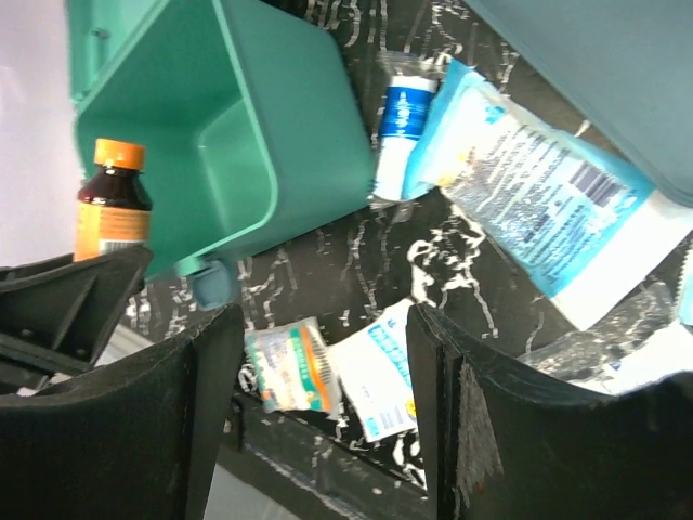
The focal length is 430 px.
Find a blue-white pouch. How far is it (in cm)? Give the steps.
Position in the image: (576, 213)
Edges: (428, 113), (644, 276)
Size in the image = sqrt((644 - 428)**2 + (276 - 113)**2) = 271 px
Physical size ~ 16.0 cm
Depth = focal length * physical size / size in the image = 430 * 16.0 / 271 = 25.4 cm
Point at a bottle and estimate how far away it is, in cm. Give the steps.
Position in the image: (114, 199)
Edges: (111, 251), (118, 141)
Size in the image = sqrt((118 - 111)**2 + (251 - 141)**2) = 110 px
Physical size ~ 6.9 cm
Depth = focal length * physical size / size in the image = 430 * 6.9 / 110 = 27.0 cm
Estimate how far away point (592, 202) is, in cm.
24.4
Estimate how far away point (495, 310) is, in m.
0.302
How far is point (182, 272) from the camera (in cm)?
30.0
